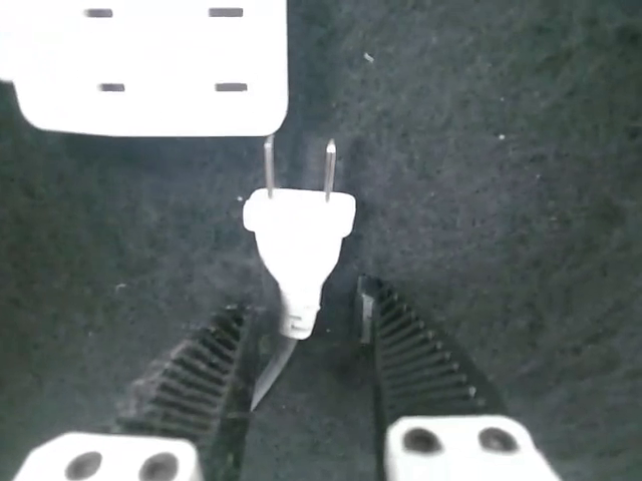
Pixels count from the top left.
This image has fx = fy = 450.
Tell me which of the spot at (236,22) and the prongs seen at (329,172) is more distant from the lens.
prongs seen at (329,172)
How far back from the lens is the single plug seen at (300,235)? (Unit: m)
0.103
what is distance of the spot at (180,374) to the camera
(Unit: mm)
91
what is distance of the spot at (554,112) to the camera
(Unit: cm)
10.1
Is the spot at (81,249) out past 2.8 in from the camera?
yes
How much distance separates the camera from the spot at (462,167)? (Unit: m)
0.106
